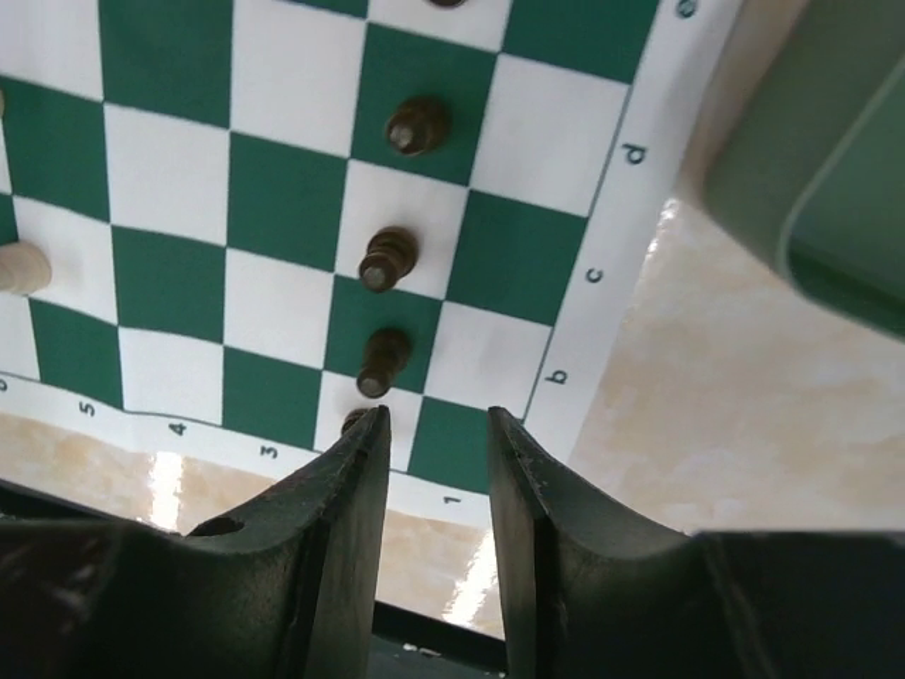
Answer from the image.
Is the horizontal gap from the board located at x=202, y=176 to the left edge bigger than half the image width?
no
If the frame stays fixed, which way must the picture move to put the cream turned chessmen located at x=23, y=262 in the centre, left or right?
right
